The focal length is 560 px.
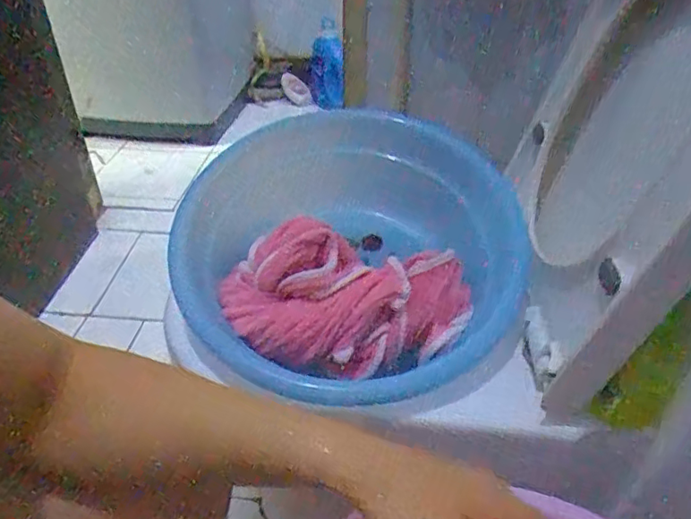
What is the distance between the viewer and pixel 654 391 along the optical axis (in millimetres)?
487

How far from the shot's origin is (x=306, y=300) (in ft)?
1.908

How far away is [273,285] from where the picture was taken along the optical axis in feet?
1.910

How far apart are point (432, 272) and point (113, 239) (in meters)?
1.013

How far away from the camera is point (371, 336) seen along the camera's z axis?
576mm

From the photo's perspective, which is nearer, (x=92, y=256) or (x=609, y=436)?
(x=609, y=436)

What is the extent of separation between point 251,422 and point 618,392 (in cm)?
32.6

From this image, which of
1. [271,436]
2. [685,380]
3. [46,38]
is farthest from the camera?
[46,38]

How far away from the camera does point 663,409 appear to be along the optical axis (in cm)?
48.3

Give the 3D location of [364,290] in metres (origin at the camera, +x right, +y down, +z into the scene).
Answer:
(0.020, 0.031, 0.573)

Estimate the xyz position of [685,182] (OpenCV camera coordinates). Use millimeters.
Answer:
(290, -65, 482)

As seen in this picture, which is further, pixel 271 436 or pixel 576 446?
pixel 576 446

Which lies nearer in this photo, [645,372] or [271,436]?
[271,436]

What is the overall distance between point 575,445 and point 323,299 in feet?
0.888

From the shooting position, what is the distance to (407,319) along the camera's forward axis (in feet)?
1.853

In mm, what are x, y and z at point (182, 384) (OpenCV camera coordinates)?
(-114, 87, 395)

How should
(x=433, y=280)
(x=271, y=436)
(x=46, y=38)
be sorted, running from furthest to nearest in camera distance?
1. (x=46, y=38)
2. (x=433, y=280)
3. (x=271, y=436)

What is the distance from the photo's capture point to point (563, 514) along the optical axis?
0.411 m

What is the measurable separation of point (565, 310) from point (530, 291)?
0.059m

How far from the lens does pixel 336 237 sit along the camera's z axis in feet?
1.925

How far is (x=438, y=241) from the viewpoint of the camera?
73.6cm

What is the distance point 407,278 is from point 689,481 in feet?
1.004

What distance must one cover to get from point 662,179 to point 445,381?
264 mm
